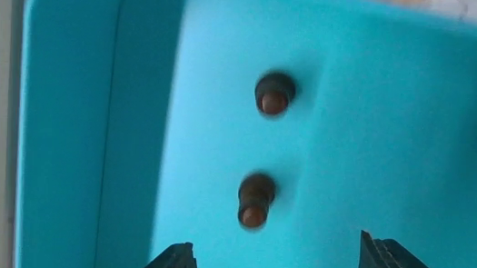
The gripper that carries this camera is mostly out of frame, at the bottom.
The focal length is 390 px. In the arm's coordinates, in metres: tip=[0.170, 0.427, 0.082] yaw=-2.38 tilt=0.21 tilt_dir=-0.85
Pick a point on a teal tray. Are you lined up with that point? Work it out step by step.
Teal tray: pixel (462, 140)
Where the gripper would land: (287, 167)
Gap right in the picture ~ 0.071 m
Gap up in the picture ~ 0.011 m
Picture right, in the arm's axes = (cos(yaw), sin(yaw)) = (cos(-2.38), sin(-2.38)) = (-0.724, -0.690)
Picture up, in the arm's axes = (-sin(yaw), cos(yaw)) = (0.690, -0.724)
Move = gap right * picture right + gap up * picture up = 0.071 * (-0.724, -0.690) + 0.011 * (0.690, -0.724) = (-0.044, -0.057) m
Target = tip + move = (0.170, 0.427) + (-0.044, -0.057) = (0.126, 0.370) m
Distance to move = sqrt((-0.044)**2 + (-0.057)**2) = 0.072 m
Lined up (within 0.02 m)? 0.072 >= 0.02, so no
